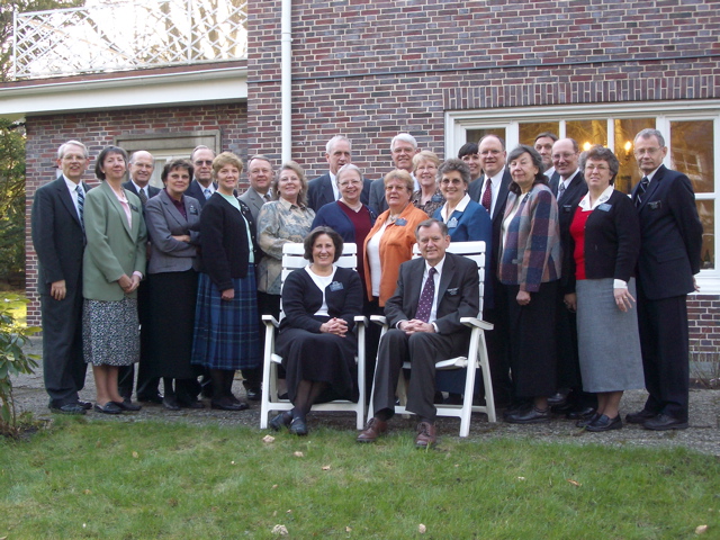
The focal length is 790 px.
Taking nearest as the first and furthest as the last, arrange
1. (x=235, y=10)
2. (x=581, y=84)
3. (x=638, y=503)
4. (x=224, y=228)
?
1. (x=638, y=503)
2. (x=224, y=228)
3. (x=581, y=84)
4. (x=235, y=10)

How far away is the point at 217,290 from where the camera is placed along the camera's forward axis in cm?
611

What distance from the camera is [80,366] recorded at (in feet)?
20.1

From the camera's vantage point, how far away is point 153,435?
523 cm

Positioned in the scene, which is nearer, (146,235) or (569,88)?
(146,235)

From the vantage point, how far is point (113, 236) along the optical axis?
606cm

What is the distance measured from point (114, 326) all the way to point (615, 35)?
5948mm

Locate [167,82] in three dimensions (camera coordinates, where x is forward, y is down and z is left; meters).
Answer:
(10.32, -2.44, 2.52)

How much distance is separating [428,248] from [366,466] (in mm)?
1594

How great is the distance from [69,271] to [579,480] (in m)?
3.99

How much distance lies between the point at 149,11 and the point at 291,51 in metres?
2.64

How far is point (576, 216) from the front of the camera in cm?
546

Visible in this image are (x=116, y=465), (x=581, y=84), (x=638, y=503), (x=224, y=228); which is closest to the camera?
(x=638, y=503)

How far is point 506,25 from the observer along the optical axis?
8.63 metres

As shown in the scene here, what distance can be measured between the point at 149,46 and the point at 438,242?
6.92 meters

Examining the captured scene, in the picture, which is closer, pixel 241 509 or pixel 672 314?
pixel 241 509

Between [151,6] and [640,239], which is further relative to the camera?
[151,6]

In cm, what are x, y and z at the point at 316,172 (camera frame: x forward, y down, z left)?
(912, -112, 50)

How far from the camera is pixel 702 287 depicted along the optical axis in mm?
8344

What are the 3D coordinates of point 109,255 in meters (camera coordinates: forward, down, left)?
(5.94, -0.11, 1.88)

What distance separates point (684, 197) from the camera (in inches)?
209

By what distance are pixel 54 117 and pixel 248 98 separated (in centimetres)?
362

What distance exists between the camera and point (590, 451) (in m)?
4.60
